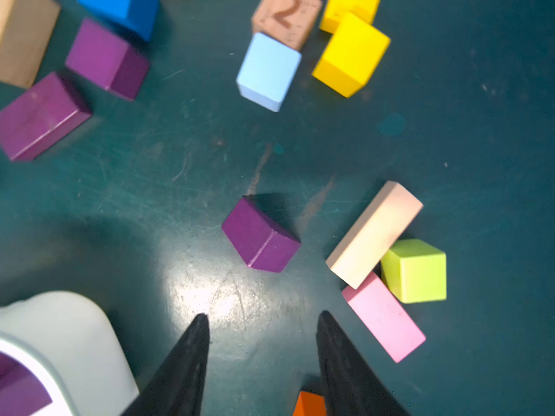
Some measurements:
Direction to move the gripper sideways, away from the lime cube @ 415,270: left.
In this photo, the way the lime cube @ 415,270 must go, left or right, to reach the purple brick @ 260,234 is left.
